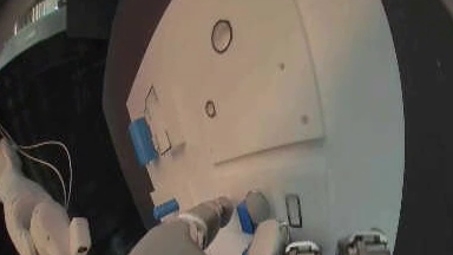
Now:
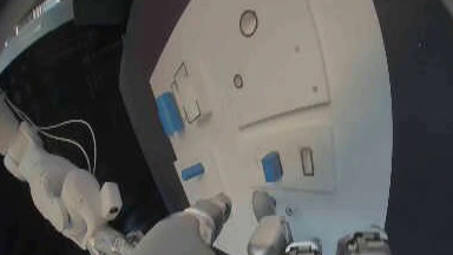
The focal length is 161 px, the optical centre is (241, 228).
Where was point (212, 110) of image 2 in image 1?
[186, 140]
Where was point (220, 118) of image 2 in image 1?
[192, 152]
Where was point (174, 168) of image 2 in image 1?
[151, 200]
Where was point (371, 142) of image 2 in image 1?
[375, 188]
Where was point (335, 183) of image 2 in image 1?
[328, 237]
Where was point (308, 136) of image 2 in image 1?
[295, 179]
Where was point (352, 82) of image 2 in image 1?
[353, 109]
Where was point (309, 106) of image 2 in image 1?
[297, 142]
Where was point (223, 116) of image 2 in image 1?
[196, 149]
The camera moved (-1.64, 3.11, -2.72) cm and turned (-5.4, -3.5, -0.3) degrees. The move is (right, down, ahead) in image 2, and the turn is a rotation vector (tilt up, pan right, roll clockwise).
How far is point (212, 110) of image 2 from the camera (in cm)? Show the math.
Match in image 1: (186, 140)
Lens distortion: too large to triangulate
Estimated depth ~ 19.6 cm
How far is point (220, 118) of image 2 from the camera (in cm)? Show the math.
Match in image 1: (192, 152)
Lens distortion: too large to triangulate
Estimated depth ~ 19.5 cm
